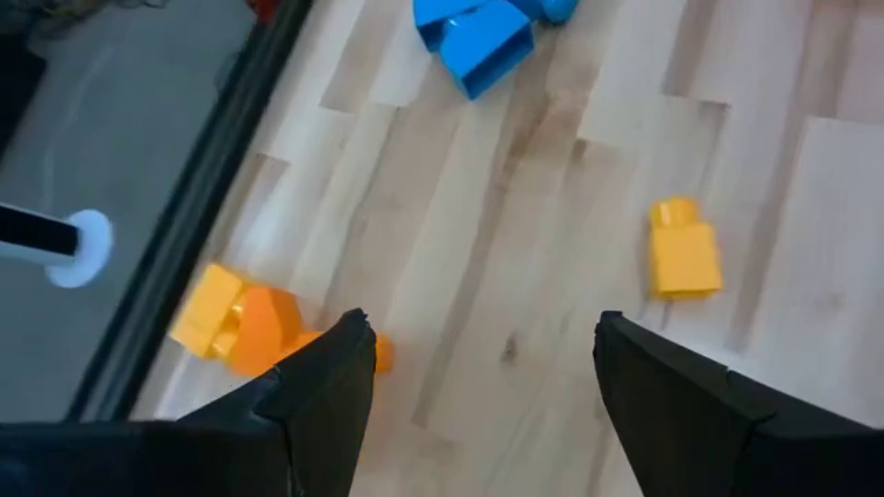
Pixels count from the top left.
To set a block down between the small yellow block at (685, 271) and the blue block at (486, 46) in the image, which side of the small yellow block at (685, 271) should it go on, left or right?
Answer:
left
A robot computes the horizontal offset from the small yellow block at (685, 271) to the blue block at (486, 46) in image pixels, with x increasing rightward. Is that offset negative or positive?
Answer:
negative
